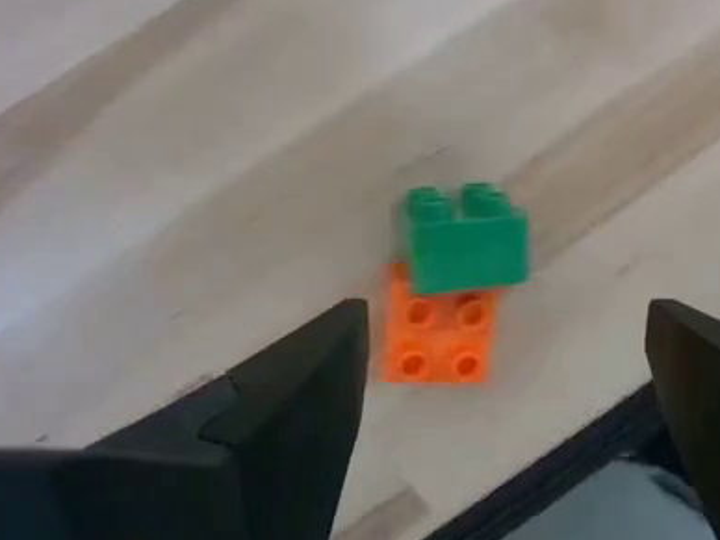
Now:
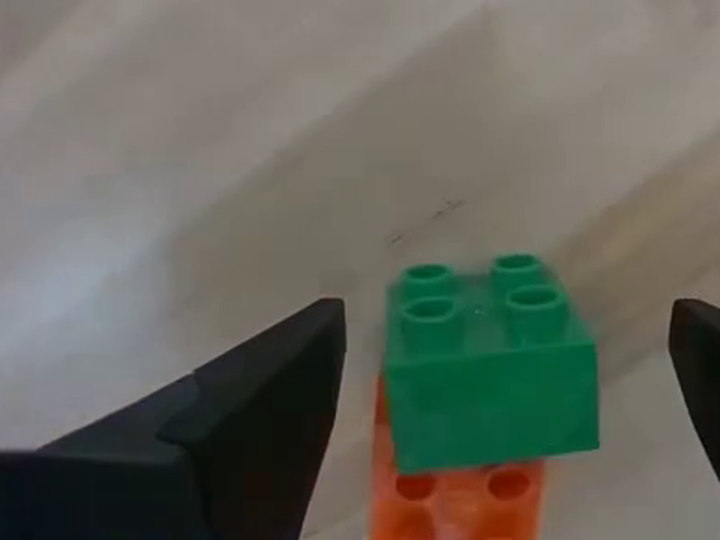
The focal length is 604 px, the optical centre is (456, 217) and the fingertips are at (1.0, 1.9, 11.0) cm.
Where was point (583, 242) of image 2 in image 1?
[518, 175]
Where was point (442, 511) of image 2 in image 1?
[434, 331]
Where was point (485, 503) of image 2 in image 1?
[459, 327]
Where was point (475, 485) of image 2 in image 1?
[454, 313]
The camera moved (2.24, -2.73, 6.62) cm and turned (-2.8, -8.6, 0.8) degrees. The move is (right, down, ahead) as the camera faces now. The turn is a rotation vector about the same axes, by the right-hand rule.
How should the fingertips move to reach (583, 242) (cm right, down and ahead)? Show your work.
In image 1: (518, 175)
Lens distortion: small
Corrected for the turn = (518, 175) rotated by (2.8, 8.6, -0.8) degrees = (611, 142)
Disparity in y = 142 - 242 = -100 px
Pixels from centre = 142 - 217 = -75 px
Depth = (focal length * move down - pixels from centre * move ahead) / disparity = (604 * (-2.73) - (-75) * 6.62) / (-100) = (-1648.92 - (-496.5)) / (-100) = -1152.42 / (-100) = 11.5 cm
Right of the camera = (x - centre x) * depth / focal length = (583 - 456) * 11.5 / 604 = 2.4 cm
Down from the camera = (y - centre y) * depth / focal length = (242 - 217) * 11.5 / 604 = 0.5 cm
From the fingertips = (right, down, depth) - fingertips = (2.4, 0.5, 11.5) - (1.0, 1.9, 11.0) = (1.4, -1.4, 0.5) cm
Between the fingers? maybe
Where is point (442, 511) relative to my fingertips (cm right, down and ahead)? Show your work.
In image 1: (434, 331)
Lens distortion: small
Corrected for the turn = (434, 331) rotated by (2.8, 8.6, -0.8) degrees = (526, 301)
Disparity in y = 301 - 511 = -210 px
Pixels from centre = 301 - 217 = 84 px
Depth = (focal length * move down - pixels from centre * move ahead) / disparity = (604 * (-2.73) - 84 * 6.62) / (-210) = (-1648.92 - 556.08) / (-210) = -2205 / (-210) = 10.5 cm
Right of the camera = (x - centre x) * depth / focal length = (442 - 456) * 10.5 / 604 = -0.2 cm
Down from the camera = (y - centre y) * depth / focal length = (511 - 217) * 10.5 / 604 = 5.1 cm
From the fingertips = (right, down, depth) - fingertips = (-0.2, 5.1, 10.5) - (1.0, 1.9, 11.0) = (-1.2, 3.2, -0.5) cm
Between the fingers? no
